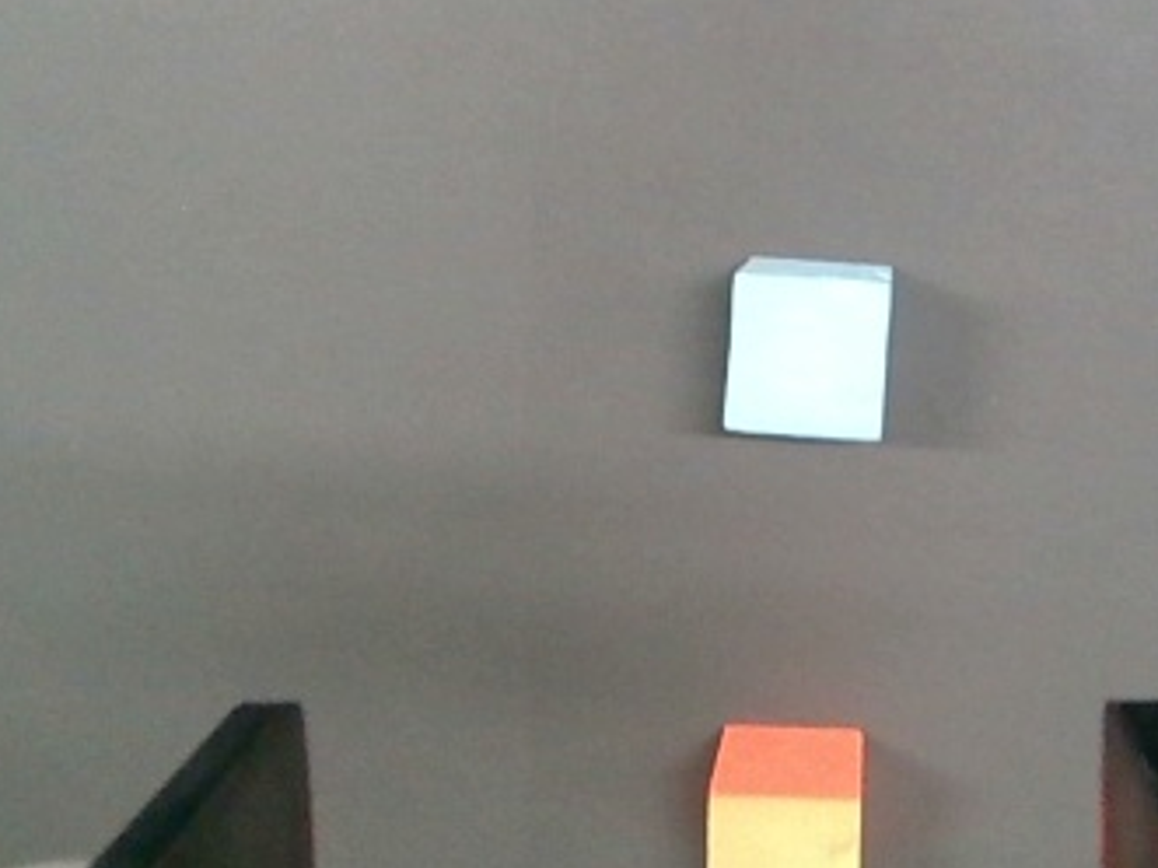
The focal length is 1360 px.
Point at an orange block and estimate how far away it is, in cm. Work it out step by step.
Pixel: (785, 782)
Edges: (707, 834), (858, 838)
Apparent size = √((858 - 707)² + (838 - 834)²) = 151 px
Actual size ≈ 5.9 cm
Depth = focal length · actual size / apparent size = 1360 · 5.9 / 151 = 53.1 cm
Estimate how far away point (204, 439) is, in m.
0.592
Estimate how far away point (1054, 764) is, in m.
0.582
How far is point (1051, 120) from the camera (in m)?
0.549
